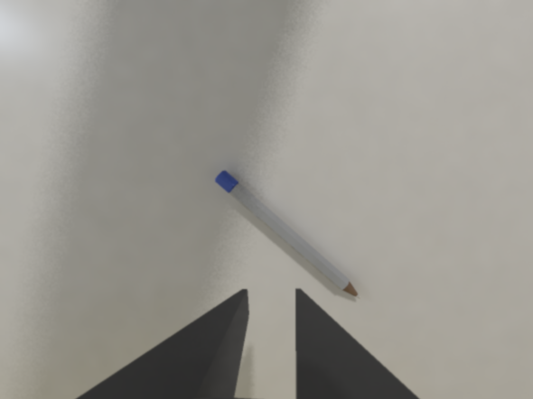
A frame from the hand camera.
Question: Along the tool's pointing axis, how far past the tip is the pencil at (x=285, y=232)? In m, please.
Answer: The pencil at (x=285, y=232): 0.070 m.

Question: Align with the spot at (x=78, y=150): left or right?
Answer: Easy: left.

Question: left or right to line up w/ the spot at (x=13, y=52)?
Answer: Left, I think.

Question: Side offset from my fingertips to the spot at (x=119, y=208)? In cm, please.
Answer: 10.9 cm left or so.

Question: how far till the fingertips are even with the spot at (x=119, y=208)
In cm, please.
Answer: Something like 8.4 cm.

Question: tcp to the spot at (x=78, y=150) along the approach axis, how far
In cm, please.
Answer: 8.6 cm along the approach axis.

